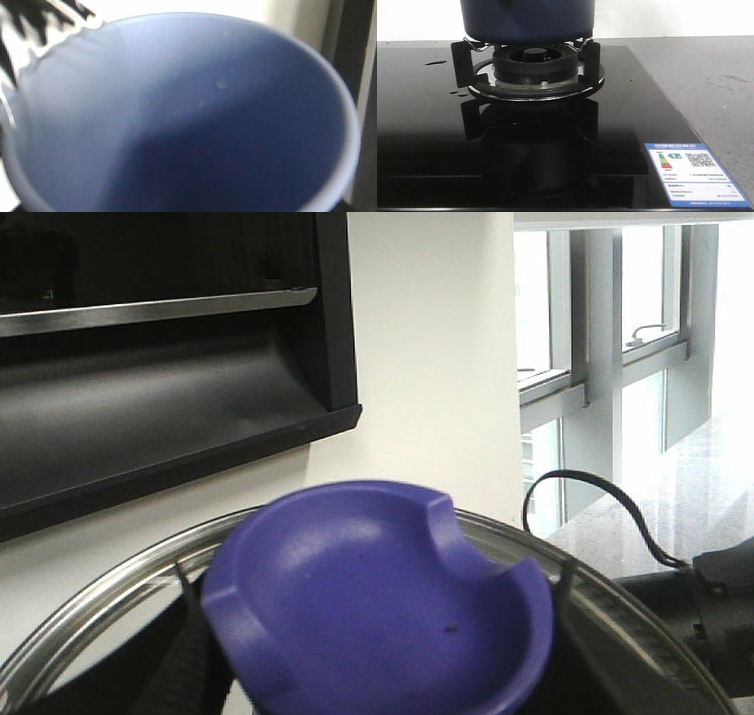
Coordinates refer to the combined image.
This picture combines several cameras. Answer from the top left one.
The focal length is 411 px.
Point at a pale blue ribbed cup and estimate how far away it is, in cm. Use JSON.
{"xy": [187, 164], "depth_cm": 14.5}
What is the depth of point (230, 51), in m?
0.118
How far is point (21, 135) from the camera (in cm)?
9.1
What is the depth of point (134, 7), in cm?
40.6
